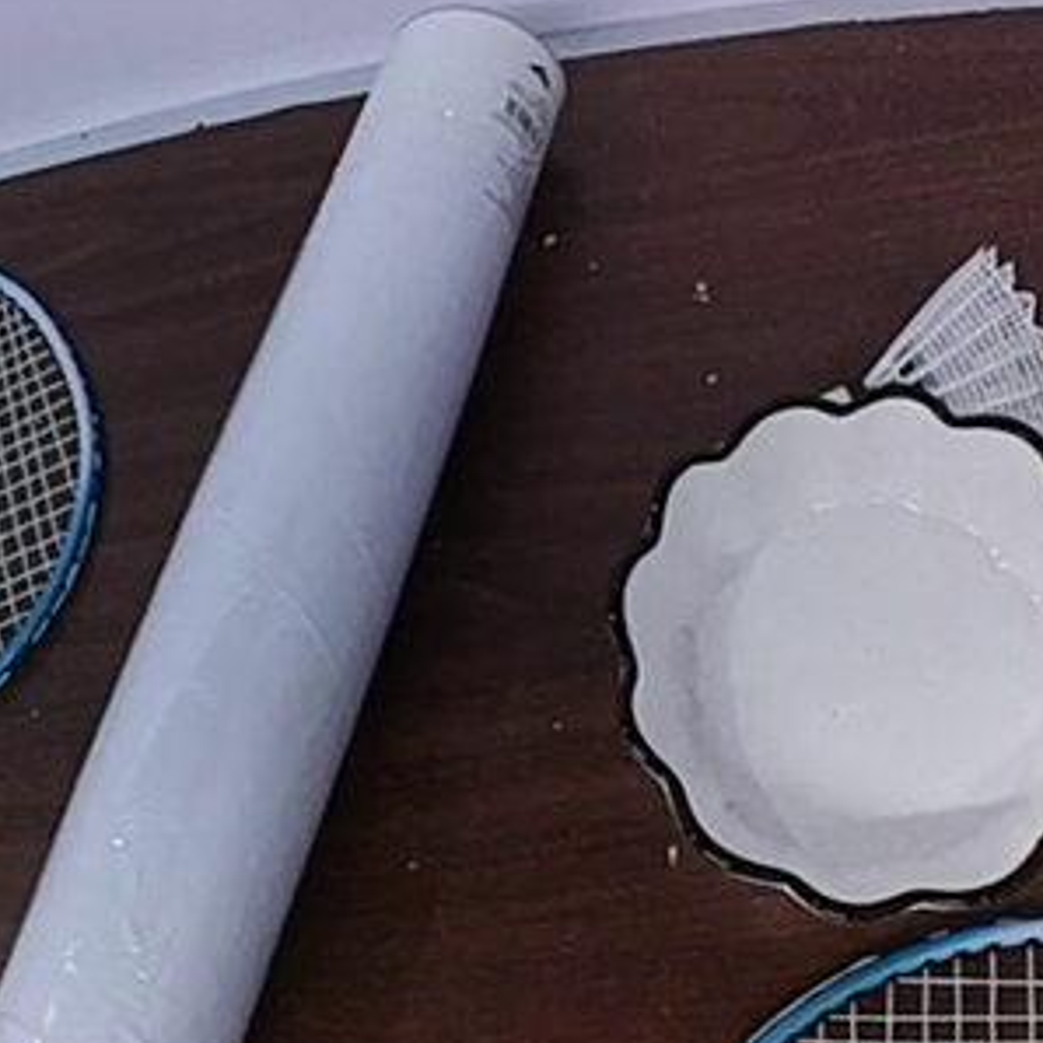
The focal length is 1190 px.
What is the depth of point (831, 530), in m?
0.32
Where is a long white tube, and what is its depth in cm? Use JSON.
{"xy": [113, 1023], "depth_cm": 26.3}
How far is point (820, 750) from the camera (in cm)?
29.3
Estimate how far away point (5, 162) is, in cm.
52.9
